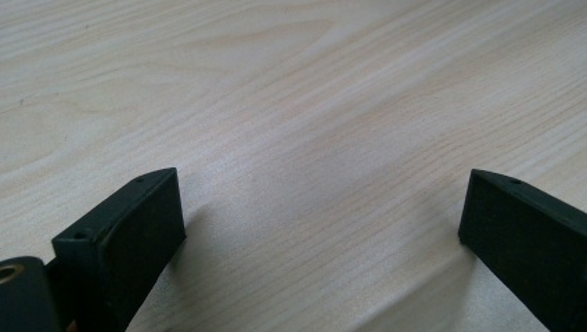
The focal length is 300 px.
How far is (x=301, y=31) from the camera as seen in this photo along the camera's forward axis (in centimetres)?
17.3

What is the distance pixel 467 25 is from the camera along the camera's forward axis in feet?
0.58

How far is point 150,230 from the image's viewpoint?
0.08 m

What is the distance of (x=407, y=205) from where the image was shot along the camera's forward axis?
13.0cm

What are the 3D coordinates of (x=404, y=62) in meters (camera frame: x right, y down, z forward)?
(0.061, -0.057, 0.163)

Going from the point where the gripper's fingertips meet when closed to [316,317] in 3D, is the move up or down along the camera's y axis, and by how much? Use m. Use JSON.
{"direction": "down", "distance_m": 0.049}

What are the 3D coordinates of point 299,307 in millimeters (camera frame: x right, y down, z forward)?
(2, 53, 112)

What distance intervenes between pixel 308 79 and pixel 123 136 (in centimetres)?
9.5

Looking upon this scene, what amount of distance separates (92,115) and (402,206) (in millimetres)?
154

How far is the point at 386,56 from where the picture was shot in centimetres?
16.5

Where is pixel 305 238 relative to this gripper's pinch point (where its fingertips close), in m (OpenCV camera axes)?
(-0.005, 0.022, 0.010)

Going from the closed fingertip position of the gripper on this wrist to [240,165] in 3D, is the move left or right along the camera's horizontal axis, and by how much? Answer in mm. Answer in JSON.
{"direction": "left", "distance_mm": 34}

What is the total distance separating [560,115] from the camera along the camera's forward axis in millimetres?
150

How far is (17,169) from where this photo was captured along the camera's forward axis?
13.5cm

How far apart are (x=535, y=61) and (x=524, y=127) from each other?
4.8 cm

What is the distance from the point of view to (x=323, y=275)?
0.384 ft

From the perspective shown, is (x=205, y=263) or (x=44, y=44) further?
(x=44, y=44)

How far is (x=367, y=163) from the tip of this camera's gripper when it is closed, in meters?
0.04

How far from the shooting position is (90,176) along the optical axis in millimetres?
134

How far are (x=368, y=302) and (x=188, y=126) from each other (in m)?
0.11

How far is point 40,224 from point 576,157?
241 mm

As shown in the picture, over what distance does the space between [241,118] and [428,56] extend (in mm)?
109

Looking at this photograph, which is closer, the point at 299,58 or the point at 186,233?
the point at 186,233

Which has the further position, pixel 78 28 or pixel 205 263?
pixel 78 28

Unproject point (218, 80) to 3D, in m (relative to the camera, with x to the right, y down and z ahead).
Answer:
(-0.040, -0.045, 0.157)
